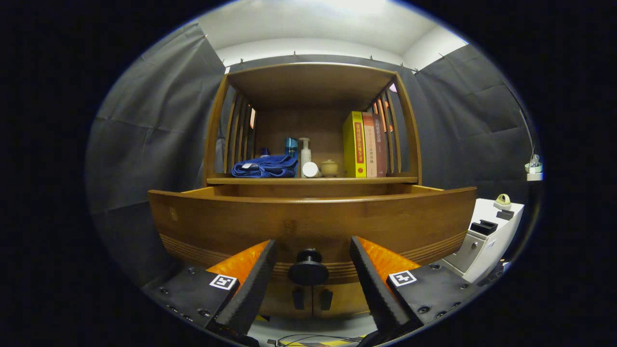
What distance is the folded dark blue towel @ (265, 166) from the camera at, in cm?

From where the picture was taken, the folded dark blue towel @ (265, 166) is about 43.4 centimetres away.

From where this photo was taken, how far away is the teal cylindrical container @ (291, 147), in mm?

The estimated depth of the teal cylindrical container @ (291, 147) from the camera is 631 millimetres.

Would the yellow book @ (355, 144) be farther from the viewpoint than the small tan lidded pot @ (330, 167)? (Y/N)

N

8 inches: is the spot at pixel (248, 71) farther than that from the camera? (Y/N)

Y

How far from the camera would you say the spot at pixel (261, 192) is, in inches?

Relative to the camera, the spot at pixel (261, 192) sits at a depth of 18.0 inches.

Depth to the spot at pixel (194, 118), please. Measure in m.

In this image, the depth of the spot at pixel (194, 118) is roughly 0.743 metres.

